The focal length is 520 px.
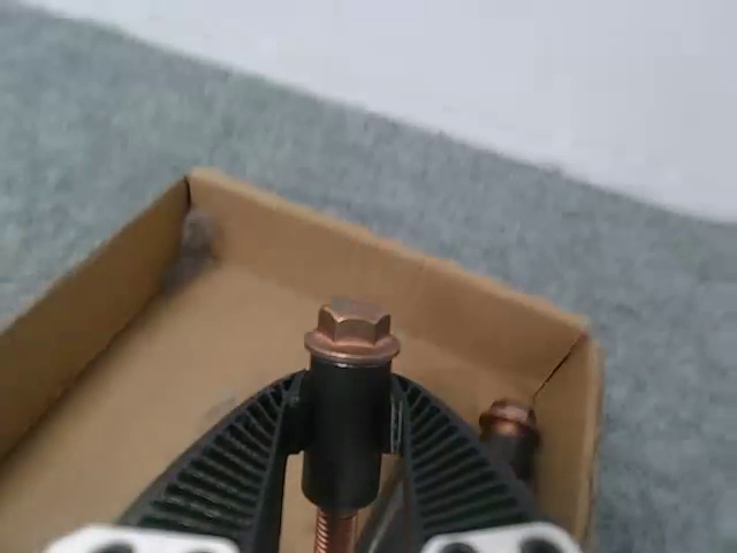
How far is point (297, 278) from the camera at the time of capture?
0.678 ft

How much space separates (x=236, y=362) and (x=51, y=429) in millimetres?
59

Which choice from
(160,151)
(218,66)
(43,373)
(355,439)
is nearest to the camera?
(355,439)

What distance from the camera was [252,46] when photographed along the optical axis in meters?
0.30

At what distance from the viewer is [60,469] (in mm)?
155

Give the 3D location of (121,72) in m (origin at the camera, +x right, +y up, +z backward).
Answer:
(-0.147, 0.117, -0.296)

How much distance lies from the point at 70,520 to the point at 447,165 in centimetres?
22.6

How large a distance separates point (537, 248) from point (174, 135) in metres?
0.19

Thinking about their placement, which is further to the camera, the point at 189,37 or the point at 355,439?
the point at 189,37

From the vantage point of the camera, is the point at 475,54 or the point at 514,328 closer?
the point at 514,328

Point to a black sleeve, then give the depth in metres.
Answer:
(342, 444), 0.112 metres

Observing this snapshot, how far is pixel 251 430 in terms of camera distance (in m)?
0.10

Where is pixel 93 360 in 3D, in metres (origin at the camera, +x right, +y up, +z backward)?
(-0.098, -0.028, -0.178)

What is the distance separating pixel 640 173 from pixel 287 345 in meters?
0.22

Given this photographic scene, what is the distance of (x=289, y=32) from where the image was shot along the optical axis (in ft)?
0.94

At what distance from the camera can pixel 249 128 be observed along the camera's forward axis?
27.9cm

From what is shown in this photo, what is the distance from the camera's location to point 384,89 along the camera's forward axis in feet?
0.97

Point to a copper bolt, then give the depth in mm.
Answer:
(351,328), 109 mm

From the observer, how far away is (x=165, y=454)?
6.37 inches
